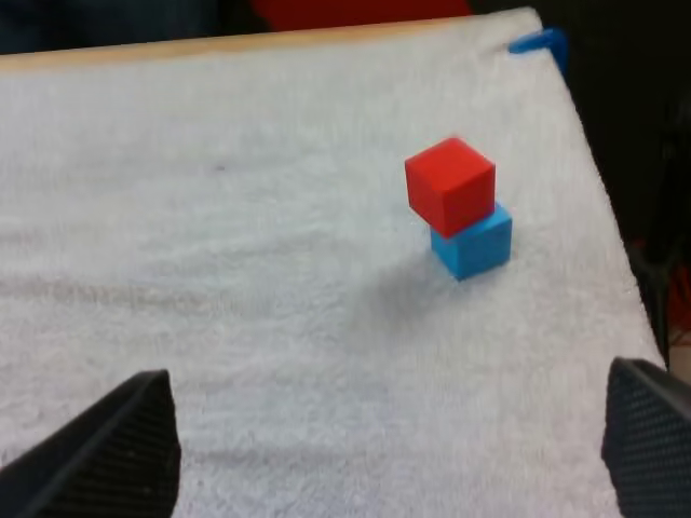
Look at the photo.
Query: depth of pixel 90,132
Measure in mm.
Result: 571 millimetres.
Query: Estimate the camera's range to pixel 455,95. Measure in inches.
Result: 21.7 inches.
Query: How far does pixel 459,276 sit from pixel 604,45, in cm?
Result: 69.8 centimetres.
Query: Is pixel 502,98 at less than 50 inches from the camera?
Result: Yes.
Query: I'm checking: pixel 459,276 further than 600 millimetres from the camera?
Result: No.
